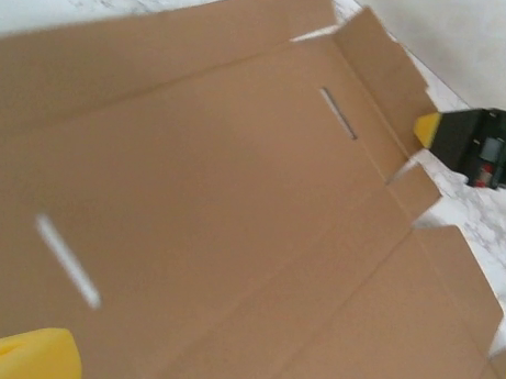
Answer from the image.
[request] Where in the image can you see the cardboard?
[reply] (249, 245)
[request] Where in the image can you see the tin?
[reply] not in frame
